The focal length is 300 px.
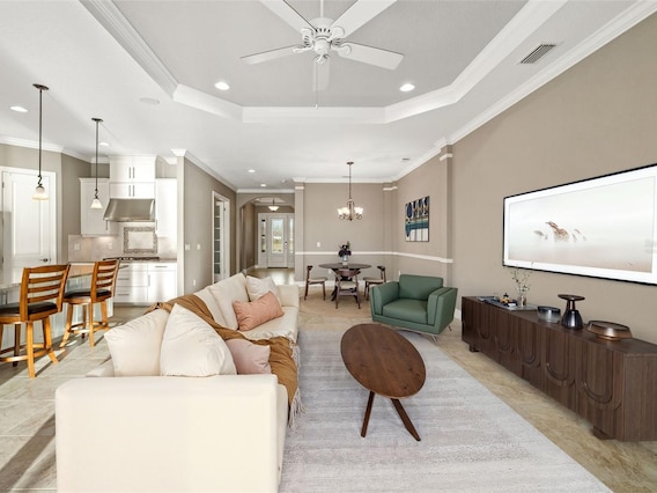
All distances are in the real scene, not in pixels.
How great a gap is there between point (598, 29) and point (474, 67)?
0.93 m

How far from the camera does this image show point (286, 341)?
7.98 ft

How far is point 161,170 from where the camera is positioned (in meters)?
5.81

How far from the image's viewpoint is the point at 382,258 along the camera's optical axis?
8013mm

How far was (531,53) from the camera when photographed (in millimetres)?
2667

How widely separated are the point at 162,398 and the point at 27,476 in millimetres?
1153

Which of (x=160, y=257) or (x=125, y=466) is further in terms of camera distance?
(x=160, y=257)

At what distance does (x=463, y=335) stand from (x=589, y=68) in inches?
110

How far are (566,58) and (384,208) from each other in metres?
5.34

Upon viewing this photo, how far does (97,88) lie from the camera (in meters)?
3.10

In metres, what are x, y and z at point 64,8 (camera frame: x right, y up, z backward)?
(-1.85, 1.66, -2.02)

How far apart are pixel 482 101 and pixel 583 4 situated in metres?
1.42

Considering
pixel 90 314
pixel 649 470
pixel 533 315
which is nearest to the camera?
pixel 649 470

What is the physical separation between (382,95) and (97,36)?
2.84 metres

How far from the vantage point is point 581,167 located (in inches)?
105

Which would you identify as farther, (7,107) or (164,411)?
(7,107)

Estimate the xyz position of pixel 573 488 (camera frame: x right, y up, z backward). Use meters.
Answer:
(1.25, -1.25, -1.59)

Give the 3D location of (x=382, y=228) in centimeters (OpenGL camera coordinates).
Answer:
(141, 47, -801)

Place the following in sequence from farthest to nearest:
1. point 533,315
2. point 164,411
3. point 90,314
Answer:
1. point 90,314
2. point 533,315
3. point 164,411

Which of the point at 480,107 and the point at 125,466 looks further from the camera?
the point at 480,107

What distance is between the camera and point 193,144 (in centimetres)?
488

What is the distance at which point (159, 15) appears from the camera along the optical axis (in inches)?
89.5

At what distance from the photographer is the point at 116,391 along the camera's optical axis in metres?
1.24
